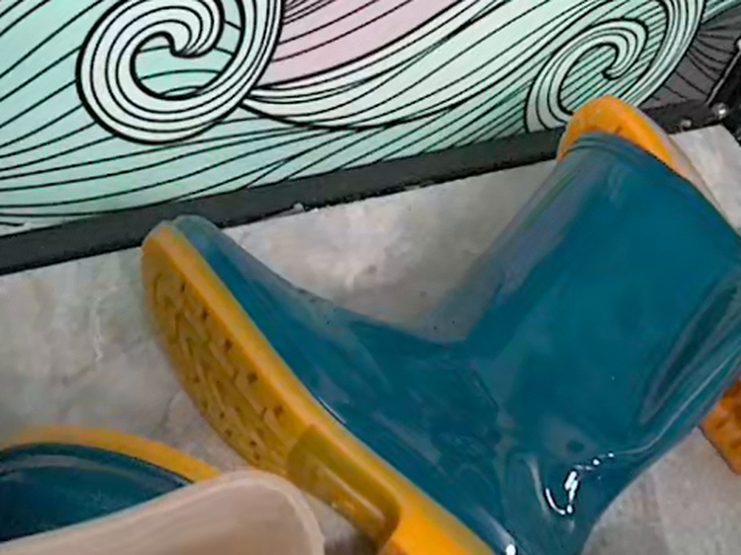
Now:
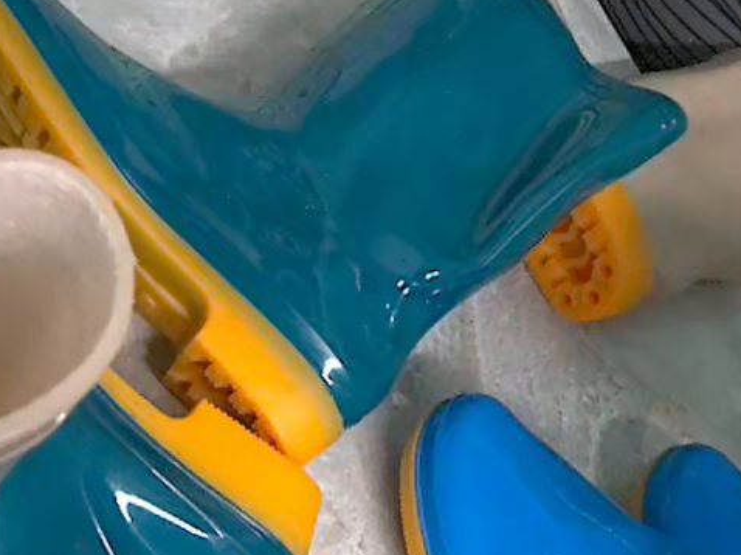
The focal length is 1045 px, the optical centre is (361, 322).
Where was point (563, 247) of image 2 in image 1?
[736, 409]
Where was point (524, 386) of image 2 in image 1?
[712, 550]
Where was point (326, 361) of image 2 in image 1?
[510, 549]
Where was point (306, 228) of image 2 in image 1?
[482, 428]
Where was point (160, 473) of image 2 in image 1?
out of view
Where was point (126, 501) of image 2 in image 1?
out of view
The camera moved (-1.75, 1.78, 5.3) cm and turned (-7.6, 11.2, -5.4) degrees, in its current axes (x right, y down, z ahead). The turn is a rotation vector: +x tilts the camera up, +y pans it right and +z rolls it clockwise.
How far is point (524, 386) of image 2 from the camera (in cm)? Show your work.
Same point in image 1: (712, 550)
Lens distortion: small, but non-square pixels can throw off triangulation
Estimated depth ≈ 54.7 cm
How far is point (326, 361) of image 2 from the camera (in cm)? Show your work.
Same point in image 1: (510, 549)
Lens distortion: small, but non-square pixels can throw off triangulation
Estimated depth ≈ 41.7 cm
